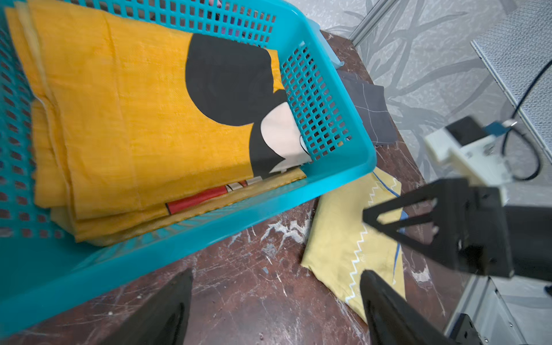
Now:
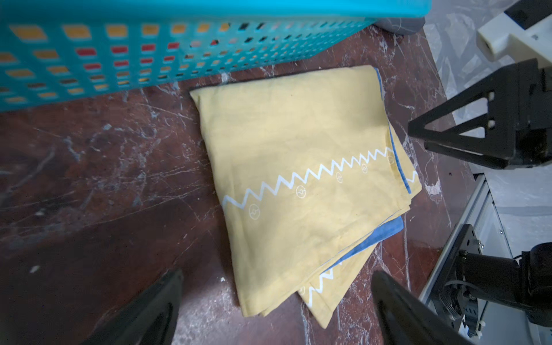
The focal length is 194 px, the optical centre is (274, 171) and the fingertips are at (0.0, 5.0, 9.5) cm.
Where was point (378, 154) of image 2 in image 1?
[363, 234]
